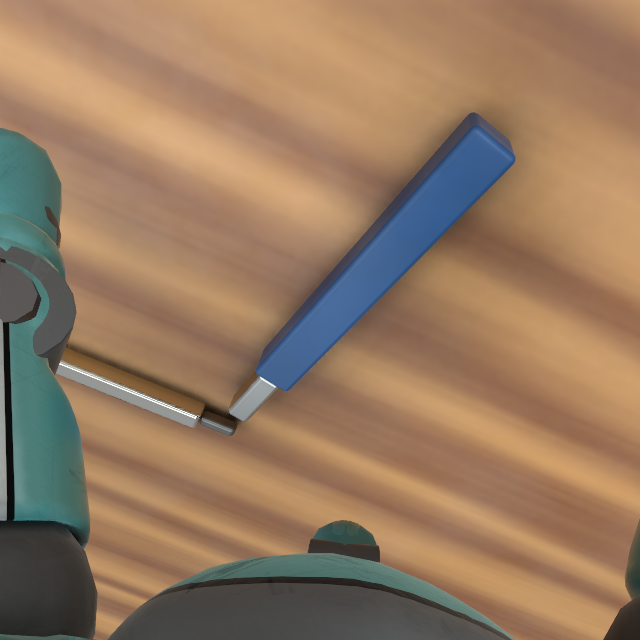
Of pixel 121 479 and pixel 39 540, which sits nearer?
pixel 39 540

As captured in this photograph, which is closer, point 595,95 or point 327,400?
point 595,95

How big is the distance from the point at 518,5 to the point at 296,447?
0.194 meters

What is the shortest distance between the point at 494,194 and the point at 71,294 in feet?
0.434

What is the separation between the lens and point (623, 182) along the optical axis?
0.160m

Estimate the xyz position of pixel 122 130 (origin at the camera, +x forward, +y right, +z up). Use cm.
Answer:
(17.7, -6.5, 6.2)

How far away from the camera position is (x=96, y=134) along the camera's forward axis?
0.179 metres

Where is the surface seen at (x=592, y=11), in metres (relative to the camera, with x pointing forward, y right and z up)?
(0.137, 0.069, 0.078)

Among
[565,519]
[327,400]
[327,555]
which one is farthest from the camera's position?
[565,519]

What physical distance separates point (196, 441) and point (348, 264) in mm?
138

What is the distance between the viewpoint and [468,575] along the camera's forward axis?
11.65 inches

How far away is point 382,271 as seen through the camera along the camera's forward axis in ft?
0.568

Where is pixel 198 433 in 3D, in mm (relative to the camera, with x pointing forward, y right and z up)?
(262, -59, -55)

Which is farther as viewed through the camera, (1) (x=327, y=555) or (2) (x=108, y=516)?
(2) (x=108, y=516)

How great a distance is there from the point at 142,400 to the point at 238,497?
3.33 inches

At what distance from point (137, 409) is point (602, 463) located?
21.0 centimetres

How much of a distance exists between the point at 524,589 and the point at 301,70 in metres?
0.285

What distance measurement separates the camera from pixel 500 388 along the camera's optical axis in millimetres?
214

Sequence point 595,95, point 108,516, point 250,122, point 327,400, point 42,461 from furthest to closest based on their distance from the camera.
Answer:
point 108,516 > point 327,400 > point 250,122 > point 595,95 > point 42,461

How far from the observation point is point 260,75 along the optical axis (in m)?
0.159

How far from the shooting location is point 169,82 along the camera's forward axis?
165 millimetres

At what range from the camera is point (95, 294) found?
0.723 feet

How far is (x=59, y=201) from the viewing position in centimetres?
10.1
